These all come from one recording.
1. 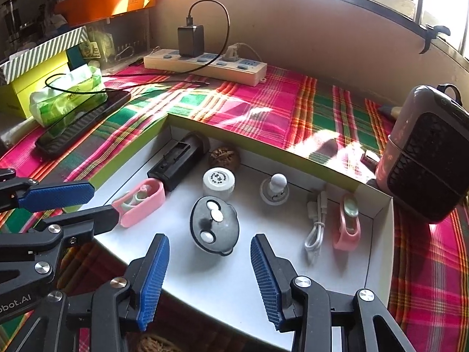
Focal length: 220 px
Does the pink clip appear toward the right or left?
Left.
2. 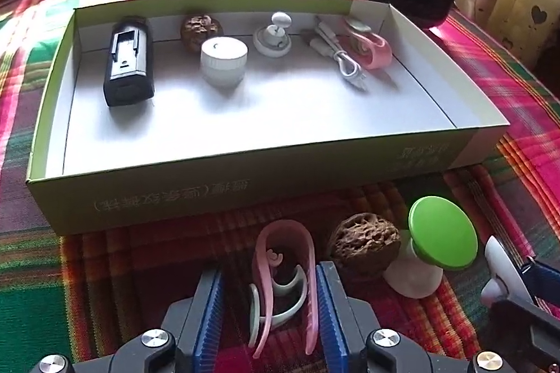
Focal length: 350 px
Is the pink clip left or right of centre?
Right.
